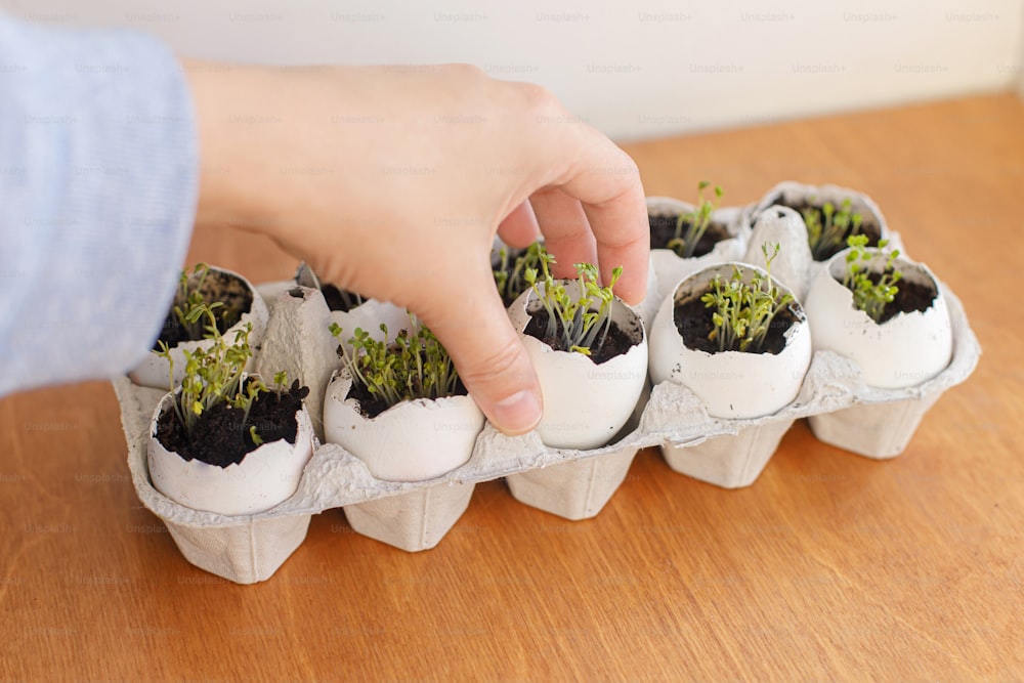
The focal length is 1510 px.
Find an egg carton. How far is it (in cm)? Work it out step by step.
Position in the image: (518, 456)
Opposite edges: (137, 486), (967, 376)
Apparent size = √((967 - 137)² + (486 - 376)²) = 837 px
Actual size ≈ 24.3 cm
Distance from the camera = focal length × actual size / apparent size = 1510 × 24.3 / 837 = 43.8 cm
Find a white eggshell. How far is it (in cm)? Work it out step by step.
Position in the image: (232, 480)
Opposite edges: (151, 478), (304, 466)
Apparent size = √((304 - 151)² + (478 - 466)²) = 153 px
Actual size ≈ 4.2 cm
Distance from the camera = focal length × actual size / apparent size = 1510 × 4.2 / 153 = 41.5 cm
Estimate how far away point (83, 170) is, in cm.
32.6
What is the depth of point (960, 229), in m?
0.574
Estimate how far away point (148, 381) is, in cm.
44.6
